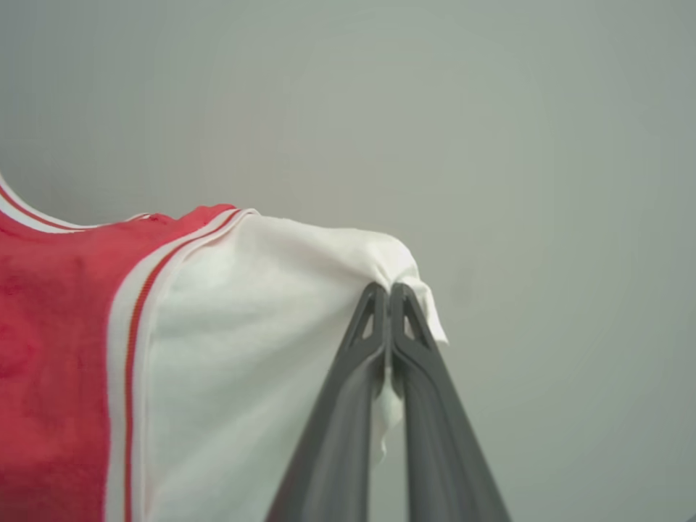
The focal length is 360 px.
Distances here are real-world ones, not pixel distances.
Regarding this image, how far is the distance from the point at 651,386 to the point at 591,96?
10.69 inches

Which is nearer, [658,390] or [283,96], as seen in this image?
[283,96]

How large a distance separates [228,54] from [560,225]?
0.299 metres

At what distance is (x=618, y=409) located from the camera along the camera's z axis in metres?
0.312

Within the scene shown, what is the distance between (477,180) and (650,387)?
261mm

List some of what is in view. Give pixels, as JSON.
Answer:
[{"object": "garment", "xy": [6, 341]}]

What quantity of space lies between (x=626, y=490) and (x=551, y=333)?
202mm

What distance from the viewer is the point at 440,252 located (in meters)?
0.292

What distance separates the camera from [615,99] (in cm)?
27.7

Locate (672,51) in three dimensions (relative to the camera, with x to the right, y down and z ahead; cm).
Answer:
(26.7, -17.3, 26.5)

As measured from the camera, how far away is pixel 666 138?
0.917 ft

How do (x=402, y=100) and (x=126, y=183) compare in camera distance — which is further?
(x=126, y=183)

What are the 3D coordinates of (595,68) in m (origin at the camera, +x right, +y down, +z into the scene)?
(0.202, -0.158, 0.273)

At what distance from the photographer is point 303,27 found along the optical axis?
0.272 meters

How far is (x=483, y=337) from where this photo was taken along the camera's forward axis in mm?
301

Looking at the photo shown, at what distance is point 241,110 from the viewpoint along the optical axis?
0.932 feet

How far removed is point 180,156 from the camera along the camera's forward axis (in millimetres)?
312
